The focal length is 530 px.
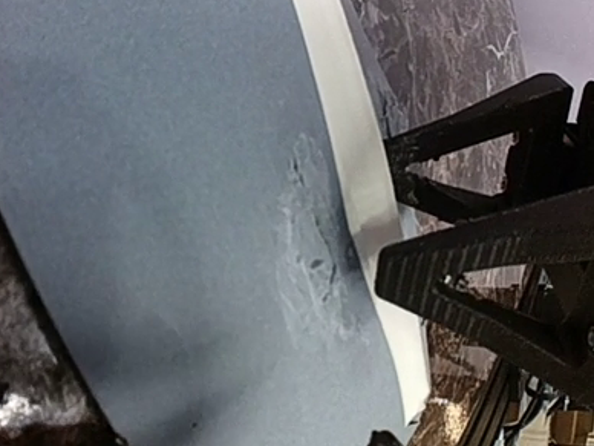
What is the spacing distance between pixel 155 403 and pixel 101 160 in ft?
0.163

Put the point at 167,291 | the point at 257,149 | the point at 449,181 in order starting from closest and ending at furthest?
1. the point at 167,291
2. the point at 257,149
3. the point at 449,181

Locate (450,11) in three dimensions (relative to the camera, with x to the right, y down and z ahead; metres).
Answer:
(0.097, -0.127, 0.297)

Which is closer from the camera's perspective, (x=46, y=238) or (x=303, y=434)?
(x=46, y=238)

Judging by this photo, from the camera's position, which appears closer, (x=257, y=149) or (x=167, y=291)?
(x=167, y=291)

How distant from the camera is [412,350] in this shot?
0.194m

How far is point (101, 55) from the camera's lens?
0.089 m

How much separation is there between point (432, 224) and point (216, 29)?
140 millimetres

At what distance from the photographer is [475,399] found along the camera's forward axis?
0.322 meters

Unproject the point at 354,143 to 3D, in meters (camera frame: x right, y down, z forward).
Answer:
(0.017, -0.024, 0.157)

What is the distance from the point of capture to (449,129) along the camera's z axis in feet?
0.556

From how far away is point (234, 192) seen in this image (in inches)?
4.57

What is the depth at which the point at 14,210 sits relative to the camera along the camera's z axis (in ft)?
0.254

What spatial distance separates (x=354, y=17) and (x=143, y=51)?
100 mm

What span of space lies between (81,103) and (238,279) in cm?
5.2

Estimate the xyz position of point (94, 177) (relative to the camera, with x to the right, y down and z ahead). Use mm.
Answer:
(-36, -8, 89)

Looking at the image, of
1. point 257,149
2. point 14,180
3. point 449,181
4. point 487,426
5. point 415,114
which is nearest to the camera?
point 14,180

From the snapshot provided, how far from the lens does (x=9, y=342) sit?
77 millimetres

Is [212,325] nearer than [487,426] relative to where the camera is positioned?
Yes

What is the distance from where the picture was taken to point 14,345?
0.255 feet

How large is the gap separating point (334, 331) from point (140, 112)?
84mm

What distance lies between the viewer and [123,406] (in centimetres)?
9.4

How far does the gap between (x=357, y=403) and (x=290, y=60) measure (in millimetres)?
106
